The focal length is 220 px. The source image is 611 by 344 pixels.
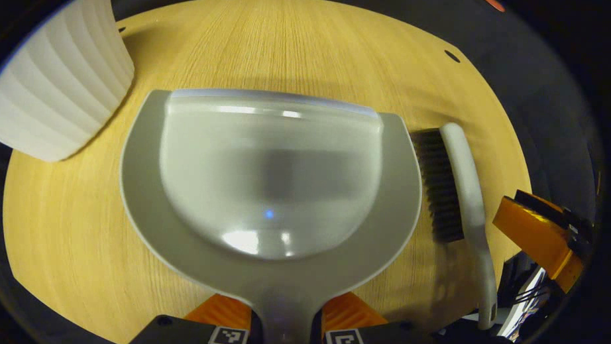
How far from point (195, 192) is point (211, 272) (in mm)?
68

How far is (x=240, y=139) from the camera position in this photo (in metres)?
0.157

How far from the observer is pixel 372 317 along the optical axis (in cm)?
7.9

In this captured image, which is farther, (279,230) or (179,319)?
(279,230)

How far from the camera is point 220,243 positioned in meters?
0.133

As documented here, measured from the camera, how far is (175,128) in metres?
0.144

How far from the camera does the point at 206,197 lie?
0.461 ft

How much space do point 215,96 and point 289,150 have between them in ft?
0.255

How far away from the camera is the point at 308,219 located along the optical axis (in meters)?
0.157

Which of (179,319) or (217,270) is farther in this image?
(217,270)

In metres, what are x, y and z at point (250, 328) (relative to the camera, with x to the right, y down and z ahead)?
(-0.023, 0.080, 0.068)

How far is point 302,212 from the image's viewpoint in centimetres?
15.7

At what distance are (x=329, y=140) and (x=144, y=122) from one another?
14.8 centimetres

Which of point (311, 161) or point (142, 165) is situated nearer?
point (142, 165)

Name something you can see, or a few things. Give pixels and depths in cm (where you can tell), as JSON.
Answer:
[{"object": "dustpan", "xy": [270, 178], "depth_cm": 15.7}, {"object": "garbage bin", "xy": [59, 85]}, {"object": "light wood tabletop", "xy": [72, 238]}, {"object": "small broom", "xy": [460, 211]}]

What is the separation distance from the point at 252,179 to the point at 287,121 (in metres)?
0.061

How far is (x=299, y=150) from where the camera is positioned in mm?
167

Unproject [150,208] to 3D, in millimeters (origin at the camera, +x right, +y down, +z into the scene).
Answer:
(-99, 25, 108)
